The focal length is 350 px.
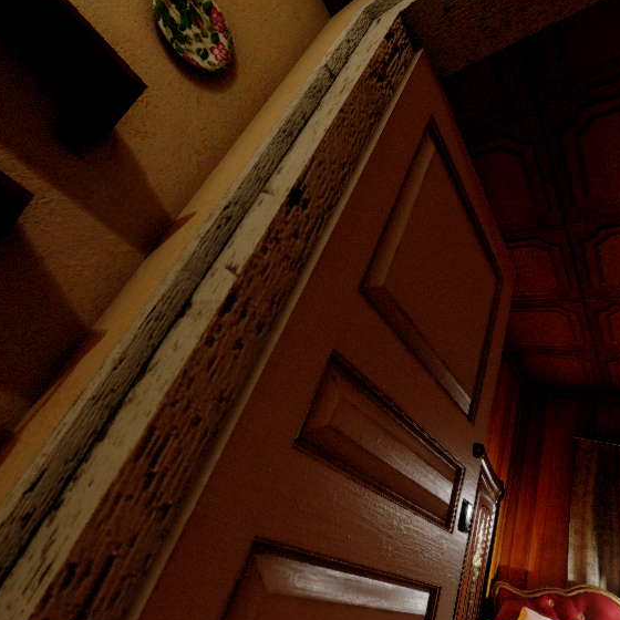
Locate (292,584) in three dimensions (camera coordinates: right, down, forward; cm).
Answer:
(-3, 51, 66)

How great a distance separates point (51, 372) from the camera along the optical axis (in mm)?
986

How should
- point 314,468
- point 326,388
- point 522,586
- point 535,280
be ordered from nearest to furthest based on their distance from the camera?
1. point 314,468
2. point 326,388
3. point 535,280
4. point 522,586

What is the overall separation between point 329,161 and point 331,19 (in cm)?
151

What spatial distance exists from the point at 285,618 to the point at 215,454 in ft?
1.16

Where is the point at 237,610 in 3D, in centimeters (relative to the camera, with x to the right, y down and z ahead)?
(-12, 50, 59)

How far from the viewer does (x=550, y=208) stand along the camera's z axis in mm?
2212

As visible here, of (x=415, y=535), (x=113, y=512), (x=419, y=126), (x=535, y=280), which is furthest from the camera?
(x=535, y=280)

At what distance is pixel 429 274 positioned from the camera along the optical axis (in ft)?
3.47

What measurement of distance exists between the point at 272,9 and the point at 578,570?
4.60m

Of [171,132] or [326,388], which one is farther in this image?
[171,132]

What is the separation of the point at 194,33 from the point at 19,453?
141 centimetres

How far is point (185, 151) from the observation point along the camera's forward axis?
127cm

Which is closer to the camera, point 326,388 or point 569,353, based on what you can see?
point 326,388

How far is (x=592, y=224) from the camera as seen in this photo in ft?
7.15

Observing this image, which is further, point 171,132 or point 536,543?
point 536,543

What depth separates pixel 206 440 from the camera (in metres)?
0.58

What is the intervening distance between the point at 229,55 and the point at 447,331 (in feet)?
4.26

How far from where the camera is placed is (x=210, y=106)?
134 centimetres

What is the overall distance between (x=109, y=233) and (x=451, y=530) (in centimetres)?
143

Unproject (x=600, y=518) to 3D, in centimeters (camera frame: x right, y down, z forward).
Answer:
(266, 191, 311)

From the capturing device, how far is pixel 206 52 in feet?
4.34

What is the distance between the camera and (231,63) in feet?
4.63
